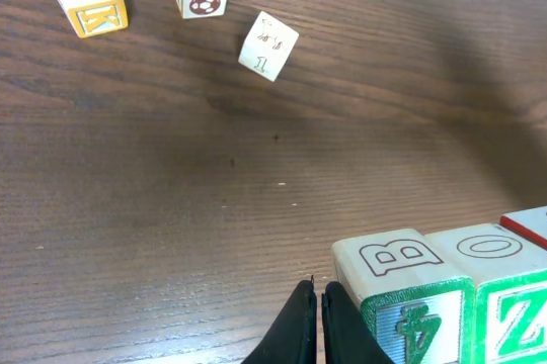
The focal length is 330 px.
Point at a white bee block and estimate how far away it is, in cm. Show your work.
Location: (270, 39)
Edges: (253, 71), (281, 22)
Size in pixels = sqrt((281 - 253)^2 + (71 - 22)^2) = 56 px
Actual size: about 3.9 cm
Depth = focal length * actual size / size in pixels = 330 * 3.9 / 56 = 23.0 cm
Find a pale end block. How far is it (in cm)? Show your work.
Location: (410, 289)
Edges: (350, 296), (473, 296)
Size in pixels = 473 - 350 = 123 px
Actual size: about 3.0 cm
Depth = focal length * actual size / size in pixels = 330 * 3.0 / 123 = 8.0 cm
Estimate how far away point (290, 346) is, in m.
0.059
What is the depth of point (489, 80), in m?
0.357
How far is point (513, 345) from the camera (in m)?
0.086
